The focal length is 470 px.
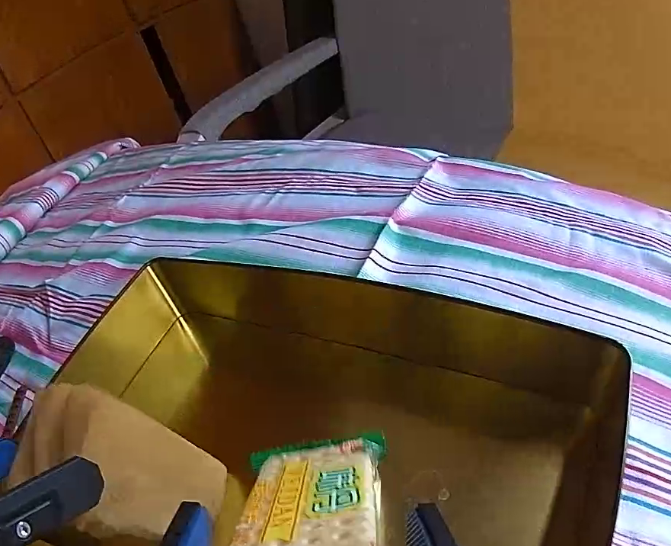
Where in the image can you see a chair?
(575, 22)

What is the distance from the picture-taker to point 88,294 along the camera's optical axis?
1.230 ft

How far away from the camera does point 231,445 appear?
0.234m

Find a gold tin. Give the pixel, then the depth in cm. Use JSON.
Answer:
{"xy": [609, 434], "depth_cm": 16.0}

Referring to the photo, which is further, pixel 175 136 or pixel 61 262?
pixel 175 136

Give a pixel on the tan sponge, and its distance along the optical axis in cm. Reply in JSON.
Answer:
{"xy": [126, 472], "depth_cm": 15.6}

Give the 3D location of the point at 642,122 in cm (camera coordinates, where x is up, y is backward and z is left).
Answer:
(30.0, -66.8, -52.9)

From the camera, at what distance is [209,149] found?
547 millimetres

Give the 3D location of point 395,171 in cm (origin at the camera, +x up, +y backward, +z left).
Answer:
(8.8, -39.2, -5.1)

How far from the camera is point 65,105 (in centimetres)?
92.8

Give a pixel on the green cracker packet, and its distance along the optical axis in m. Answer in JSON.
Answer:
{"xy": [308, 518], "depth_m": 0.137}

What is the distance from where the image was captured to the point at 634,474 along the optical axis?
0.570ft

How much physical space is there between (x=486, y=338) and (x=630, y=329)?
0.107 m

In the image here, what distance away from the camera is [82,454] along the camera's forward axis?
0.499 feet

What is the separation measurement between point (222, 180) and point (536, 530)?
1.350 feet

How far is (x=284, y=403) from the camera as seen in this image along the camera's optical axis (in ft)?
0.813

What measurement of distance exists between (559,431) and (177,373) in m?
0.227

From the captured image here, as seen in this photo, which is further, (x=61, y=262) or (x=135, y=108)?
(x=135, y=108)

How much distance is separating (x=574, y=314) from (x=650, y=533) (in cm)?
13.2

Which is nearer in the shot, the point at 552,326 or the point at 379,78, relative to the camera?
the point at 552,326

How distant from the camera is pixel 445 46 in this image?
2.709ft
